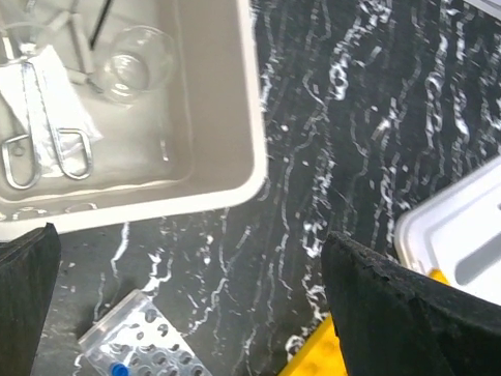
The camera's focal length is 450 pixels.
Looking at the image, is the beige bin at (178, 152) situated on the gripper's left or right?
Answer:
left
How deep is the beige bin at (178, 152) relative to the fingertips, in the gripper's pointing direction? Measure in cm. No need to be exact. Digits only.
Answer:
22
